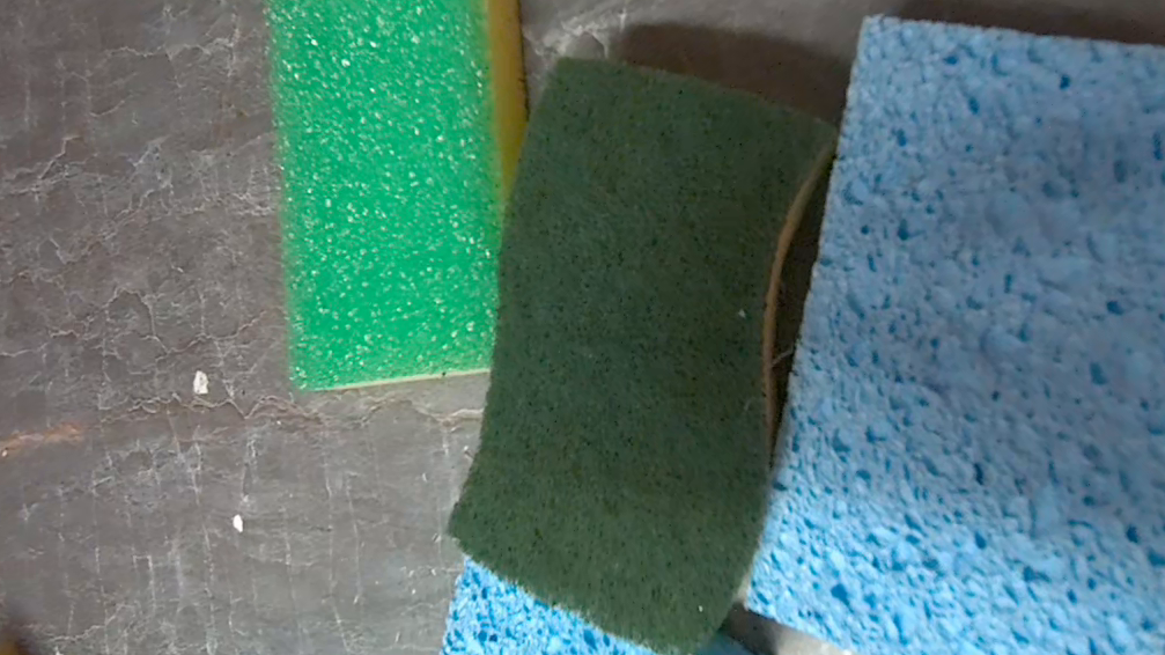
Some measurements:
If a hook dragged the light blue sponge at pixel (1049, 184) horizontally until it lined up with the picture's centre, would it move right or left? Left.
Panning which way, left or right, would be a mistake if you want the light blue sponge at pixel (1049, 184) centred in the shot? Left.
